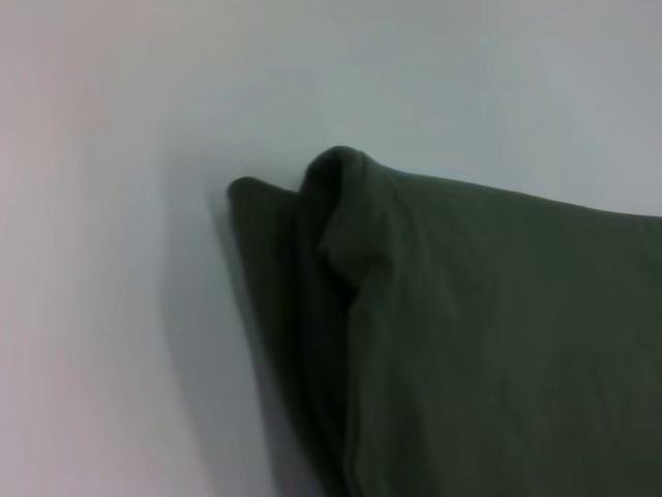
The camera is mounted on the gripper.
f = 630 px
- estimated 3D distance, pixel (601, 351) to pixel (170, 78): 23 centimeters.
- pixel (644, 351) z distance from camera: 33 centimeters.
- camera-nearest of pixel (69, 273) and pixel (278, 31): Pixel (69, 273).
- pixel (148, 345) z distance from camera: 17 centimeters.
